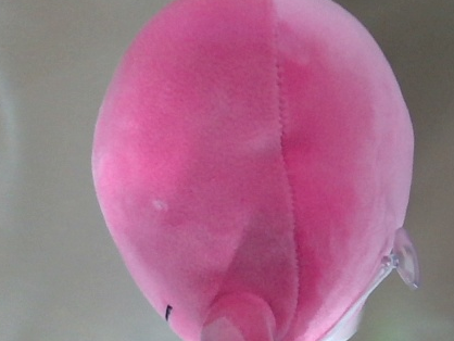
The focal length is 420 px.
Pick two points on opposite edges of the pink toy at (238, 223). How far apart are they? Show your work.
Real size ≈ 13.6 cm
Opposite edges: (130, 272), (411, 148)
Apparent size = √((411 − 130)² + (272 − 148)²) = 307 px
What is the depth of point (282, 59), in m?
0.15
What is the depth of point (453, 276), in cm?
65.6
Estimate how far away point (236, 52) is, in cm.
14.9
